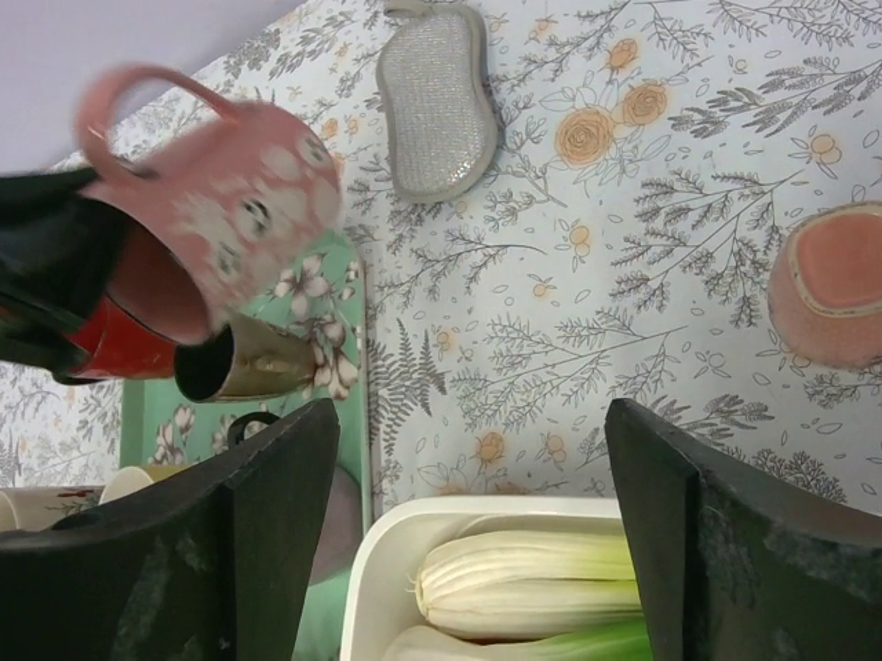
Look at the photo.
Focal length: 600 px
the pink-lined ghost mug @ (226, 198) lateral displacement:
116mm to the left
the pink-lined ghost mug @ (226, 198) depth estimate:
281mm
